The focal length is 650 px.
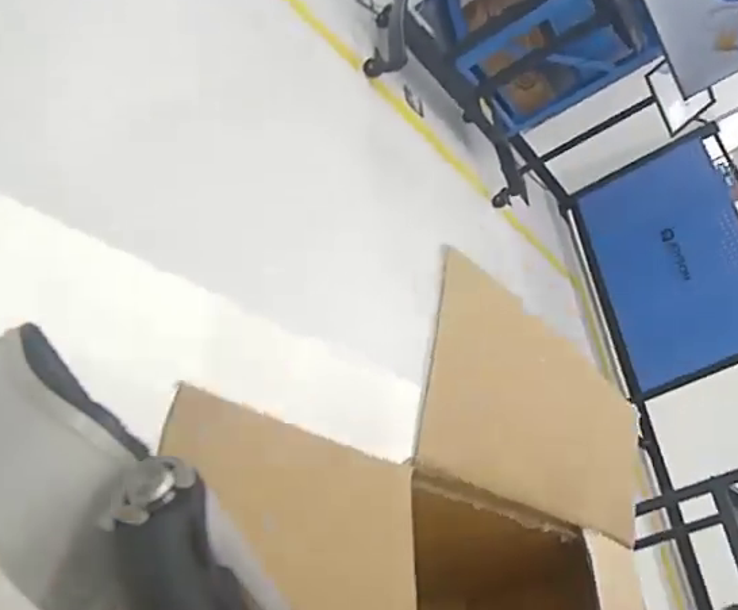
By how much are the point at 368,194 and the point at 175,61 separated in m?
0.68

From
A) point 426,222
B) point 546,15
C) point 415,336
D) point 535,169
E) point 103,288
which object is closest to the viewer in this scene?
point 103,288

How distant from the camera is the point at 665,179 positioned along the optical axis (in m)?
3.65

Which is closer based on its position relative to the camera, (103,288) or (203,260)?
(103,288)

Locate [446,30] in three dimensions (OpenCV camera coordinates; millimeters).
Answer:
(390, -1426, 3351)

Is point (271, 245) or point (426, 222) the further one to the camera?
point (426, 222)

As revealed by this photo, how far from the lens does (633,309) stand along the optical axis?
137.22 inches

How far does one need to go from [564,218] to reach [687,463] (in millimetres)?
1707

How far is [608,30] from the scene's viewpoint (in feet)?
9.47

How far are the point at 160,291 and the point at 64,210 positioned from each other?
35.91 inches

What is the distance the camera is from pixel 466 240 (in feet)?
8.52

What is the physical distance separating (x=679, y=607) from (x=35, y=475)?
11.027 ft

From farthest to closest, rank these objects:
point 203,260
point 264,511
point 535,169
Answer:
point 535,169
point 203,260
point 264,511

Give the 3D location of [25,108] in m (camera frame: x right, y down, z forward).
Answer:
(-0.599, -0.347, 1.287)

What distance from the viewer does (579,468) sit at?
1.401ft

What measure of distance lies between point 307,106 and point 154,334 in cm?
175.4

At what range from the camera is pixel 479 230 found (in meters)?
2.75

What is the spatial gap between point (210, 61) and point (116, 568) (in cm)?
185.6

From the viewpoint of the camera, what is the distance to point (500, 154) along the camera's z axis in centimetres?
320.1

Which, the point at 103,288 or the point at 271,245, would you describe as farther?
the point at 271,245

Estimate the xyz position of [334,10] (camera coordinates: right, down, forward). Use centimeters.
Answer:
(-13.1, -111.5, 253.0)

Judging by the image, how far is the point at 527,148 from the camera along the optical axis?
363.1cm

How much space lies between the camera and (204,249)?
1.48 metres
